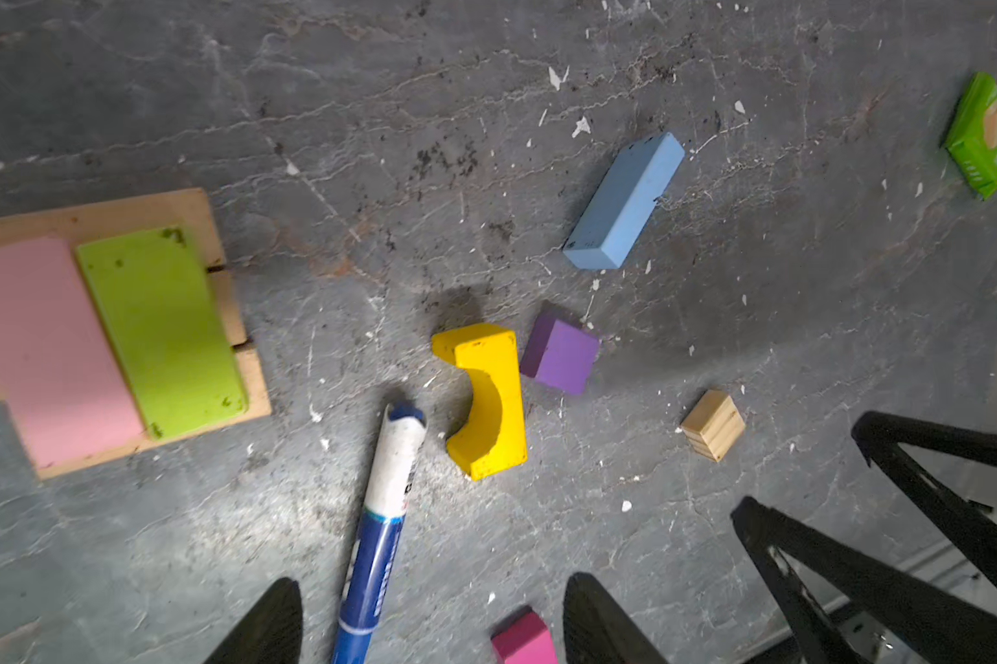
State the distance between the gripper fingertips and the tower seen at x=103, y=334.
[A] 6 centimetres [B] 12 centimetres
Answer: [B] 12 centimetres
